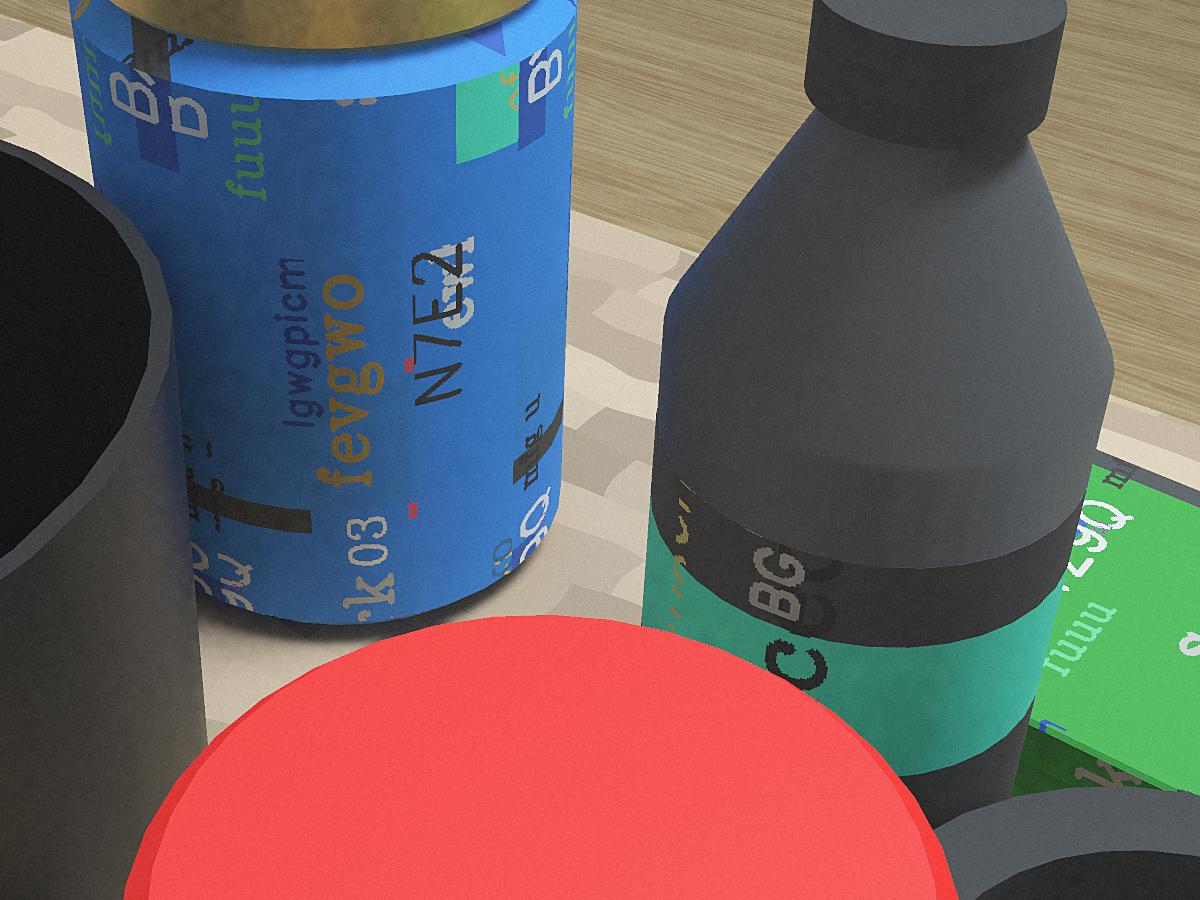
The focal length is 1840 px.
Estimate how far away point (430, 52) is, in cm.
29.4
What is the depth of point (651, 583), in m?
0.27
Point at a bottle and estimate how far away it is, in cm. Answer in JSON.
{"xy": [889, 397], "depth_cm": 22.4}
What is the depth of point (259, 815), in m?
0.13
